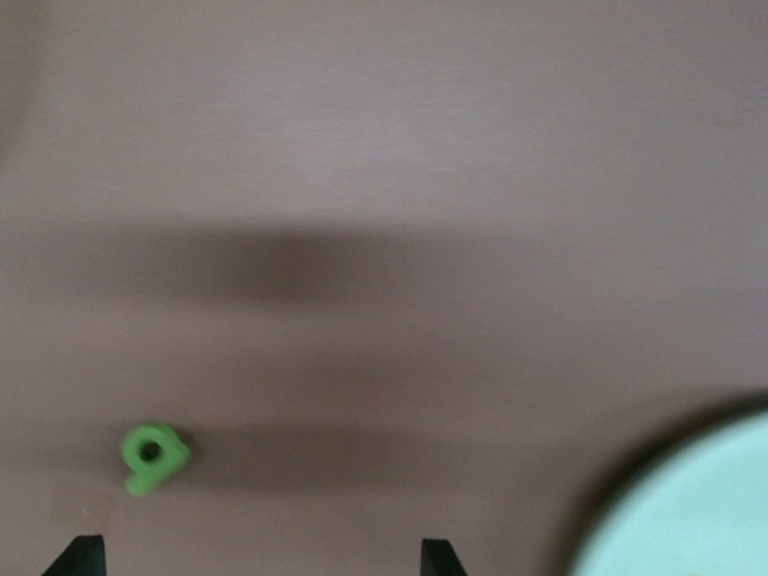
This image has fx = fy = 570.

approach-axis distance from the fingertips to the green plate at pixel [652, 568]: 8 cm
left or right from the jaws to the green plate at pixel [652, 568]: Right
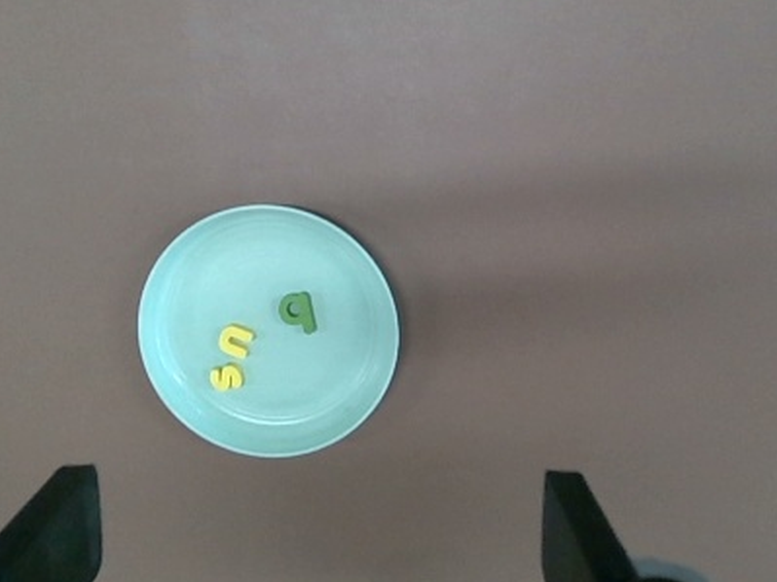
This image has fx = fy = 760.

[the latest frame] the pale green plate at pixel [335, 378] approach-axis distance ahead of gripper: 41 cm
